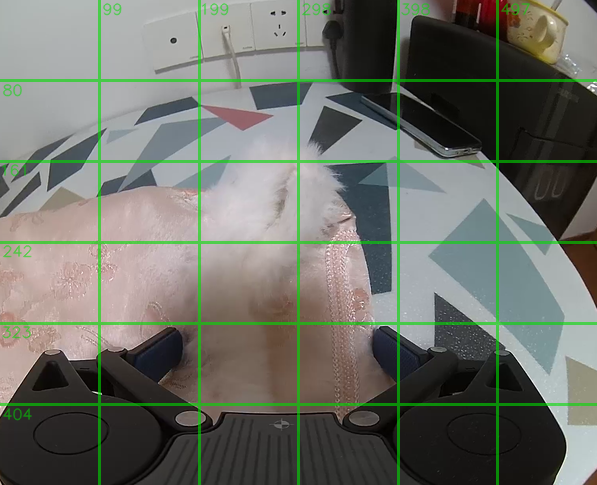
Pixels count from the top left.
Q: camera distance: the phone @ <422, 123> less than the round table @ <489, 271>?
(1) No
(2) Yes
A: (1) No
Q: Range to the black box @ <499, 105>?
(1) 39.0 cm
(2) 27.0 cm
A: (2) 27.0 cm
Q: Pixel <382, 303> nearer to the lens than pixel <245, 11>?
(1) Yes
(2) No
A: (1) Yes
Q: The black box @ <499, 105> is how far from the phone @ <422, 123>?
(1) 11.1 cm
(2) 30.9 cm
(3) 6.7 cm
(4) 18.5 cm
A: (1) 11.1 cm
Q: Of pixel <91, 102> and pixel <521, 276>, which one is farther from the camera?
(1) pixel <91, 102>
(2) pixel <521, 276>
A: (1) pixel <91, 102>
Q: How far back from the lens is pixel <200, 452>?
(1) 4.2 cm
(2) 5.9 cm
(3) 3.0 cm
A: (1) 4.2 cm
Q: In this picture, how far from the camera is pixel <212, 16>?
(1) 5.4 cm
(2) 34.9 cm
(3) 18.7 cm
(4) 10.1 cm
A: (2) 34.9 cm
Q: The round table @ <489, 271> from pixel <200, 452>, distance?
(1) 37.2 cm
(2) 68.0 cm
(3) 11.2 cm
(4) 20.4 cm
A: (4) 20.4 cm
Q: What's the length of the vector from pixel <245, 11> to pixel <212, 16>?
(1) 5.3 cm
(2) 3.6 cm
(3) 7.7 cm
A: (1) 5.3 cm
